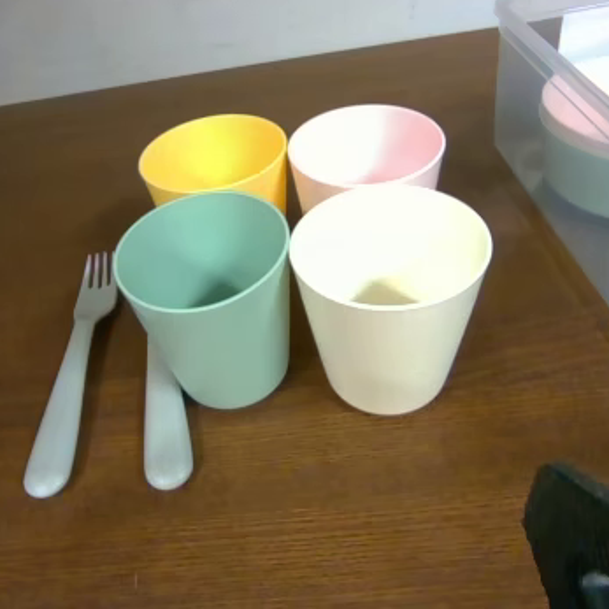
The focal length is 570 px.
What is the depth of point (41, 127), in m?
0.55
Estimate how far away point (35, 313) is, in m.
0.36
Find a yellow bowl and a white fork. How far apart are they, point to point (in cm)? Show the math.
Yellow bowl: pixel (222, 151), depth ~ 33.0 cm
White fork: pixel (55, 443), depth ~ 27.2 cm
Offset across the image ~ 17.1 cm
Depth offset = 33.0 - 27.2 = 5.8 cm
Distance = sqrt(offset across the image**2 + depth offset**2) = sqrt(17.1**2 + 5.8**2) = 18.1 cm
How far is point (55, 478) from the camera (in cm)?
26.0
